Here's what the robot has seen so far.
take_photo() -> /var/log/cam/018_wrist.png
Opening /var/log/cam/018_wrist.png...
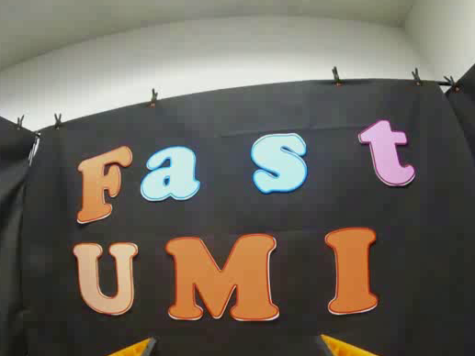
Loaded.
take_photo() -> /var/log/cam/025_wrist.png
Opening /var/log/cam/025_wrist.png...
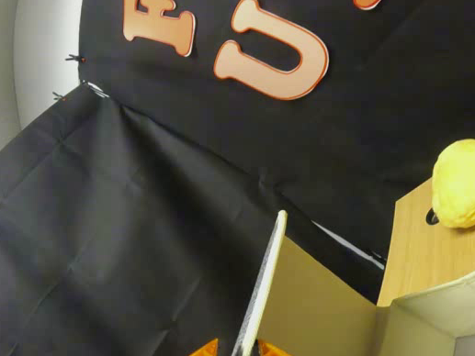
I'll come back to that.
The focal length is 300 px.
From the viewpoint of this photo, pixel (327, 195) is 993 millimetres away.
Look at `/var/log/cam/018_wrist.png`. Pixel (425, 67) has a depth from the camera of 1907 millimetres.
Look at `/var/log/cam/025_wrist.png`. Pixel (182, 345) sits 666 millimetres from the camera.
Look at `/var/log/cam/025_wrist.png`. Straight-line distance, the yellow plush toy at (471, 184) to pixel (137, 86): 1100 millimetres.
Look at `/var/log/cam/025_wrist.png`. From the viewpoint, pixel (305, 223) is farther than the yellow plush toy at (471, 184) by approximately 625 millimetres.
